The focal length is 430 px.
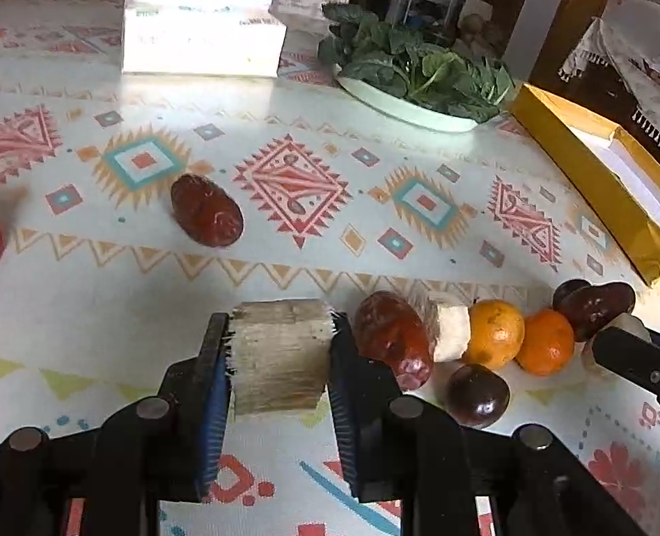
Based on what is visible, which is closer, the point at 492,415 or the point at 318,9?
the point at 492,415

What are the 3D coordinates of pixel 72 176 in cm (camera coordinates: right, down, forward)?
(-14.2, -4.8, 20.1)

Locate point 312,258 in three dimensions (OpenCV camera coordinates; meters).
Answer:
(-0.009, -0.005, 0.214)

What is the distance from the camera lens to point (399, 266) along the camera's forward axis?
0.230 meters

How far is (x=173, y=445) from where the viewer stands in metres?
0.073

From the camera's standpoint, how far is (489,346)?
175 mm

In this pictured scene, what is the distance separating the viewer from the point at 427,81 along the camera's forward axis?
353mm

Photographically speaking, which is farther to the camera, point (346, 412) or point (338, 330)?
point (338, 330)

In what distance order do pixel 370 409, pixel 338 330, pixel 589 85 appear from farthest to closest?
pixel 589 85 > pixel 338 330 > pixel 370 409

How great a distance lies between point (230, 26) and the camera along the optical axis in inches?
11.76

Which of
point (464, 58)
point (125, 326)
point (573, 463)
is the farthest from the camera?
point (464, 58)

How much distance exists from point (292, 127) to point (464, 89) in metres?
0.162

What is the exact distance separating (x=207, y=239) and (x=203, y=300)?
0.030 meters

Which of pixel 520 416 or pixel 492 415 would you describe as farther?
pixel 520 416

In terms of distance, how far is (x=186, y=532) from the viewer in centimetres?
11.3

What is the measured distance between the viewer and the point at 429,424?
7.9cm

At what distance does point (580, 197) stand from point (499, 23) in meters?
3.289

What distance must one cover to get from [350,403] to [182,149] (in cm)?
21.2

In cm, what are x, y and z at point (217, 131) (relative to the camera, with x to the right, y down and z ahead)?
(-7.5, -9.2, 27.2)

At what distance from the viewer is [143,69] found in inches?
11.56

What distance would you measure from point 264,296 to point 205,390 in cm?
10.4

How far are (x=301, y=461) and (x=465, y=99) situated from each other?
1.069ft

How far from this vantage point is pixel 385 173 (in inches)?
11.51
